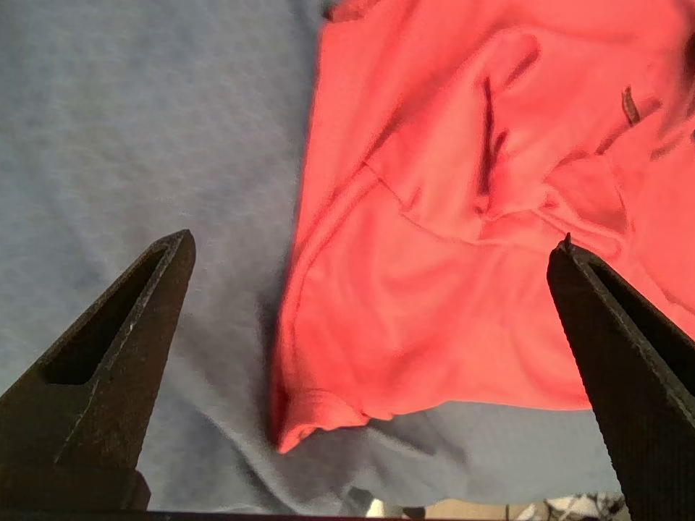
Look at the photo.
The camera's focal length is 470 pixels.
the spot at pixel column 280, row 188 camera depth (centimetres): 19.9
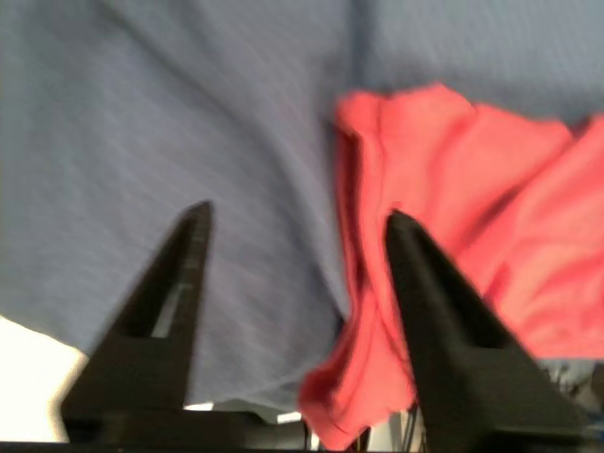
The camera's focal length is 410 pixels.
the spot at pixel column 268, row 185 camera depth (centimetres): 18.4
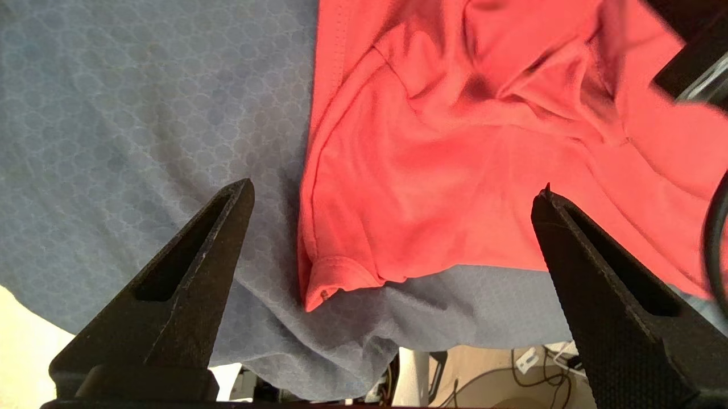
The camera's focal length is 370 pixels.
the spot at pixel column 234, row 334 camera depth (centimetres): 19.2
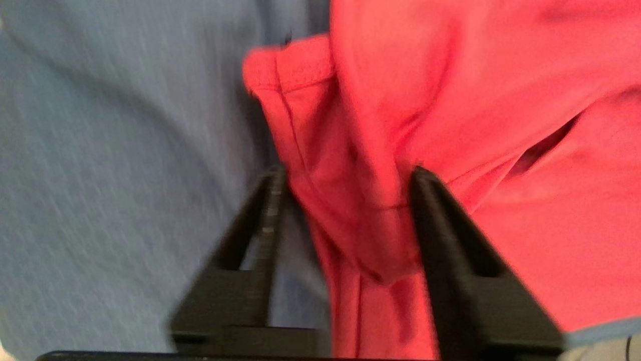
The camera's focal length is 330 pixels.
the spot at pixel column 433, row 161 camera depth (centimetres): 11.8
